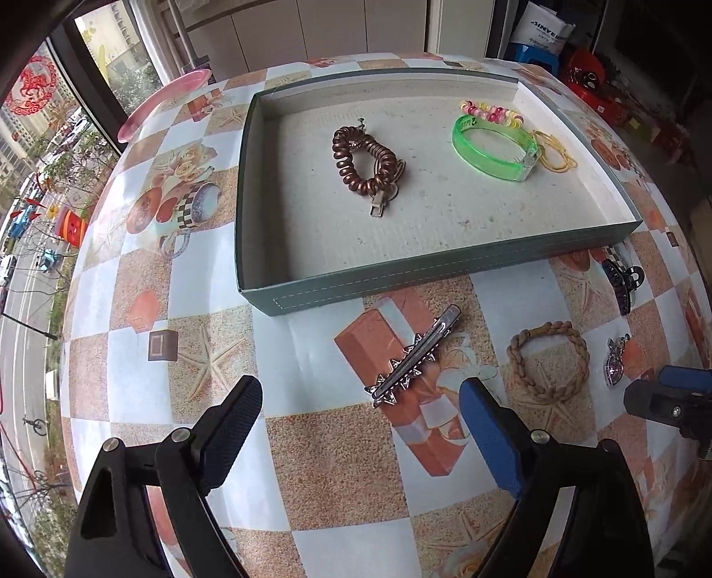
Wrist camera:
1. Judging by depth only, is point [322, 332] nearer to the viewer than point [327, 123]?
Yes
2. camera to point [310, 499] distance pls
11.3 cm
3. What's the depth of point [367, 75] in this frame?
19.2 cm
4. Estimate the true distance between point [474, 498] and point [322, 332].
12.3 cm
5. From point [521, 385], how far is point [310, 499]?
12.7 cm
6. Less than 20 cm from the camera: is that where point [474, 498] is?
Yes
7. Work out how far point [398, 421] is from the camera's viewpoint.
12.6 cm
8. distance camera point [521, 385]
12.6 cm
